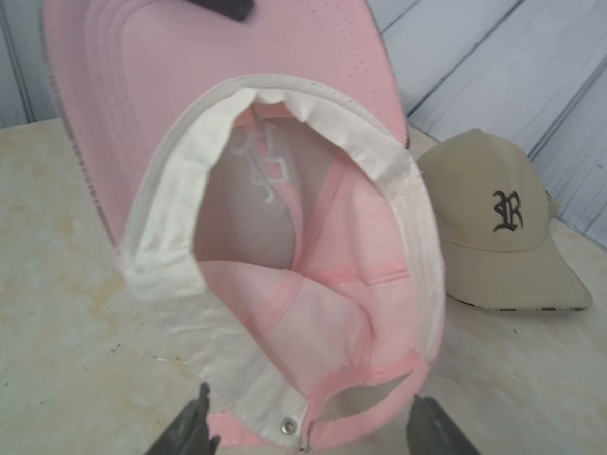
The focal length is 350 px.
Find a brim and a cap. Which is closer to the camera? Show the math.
Brim: at (142, 51), depth ≈ 17.2 cm
Cap: at (496, 207), depth ≈ 36.1 cm
Compare the depths: 17.2 < 36.1
Answer: brim
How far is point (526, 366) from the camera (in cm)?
30.3
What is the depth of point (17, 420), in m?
0.248
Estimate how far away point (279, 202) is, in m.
0.205
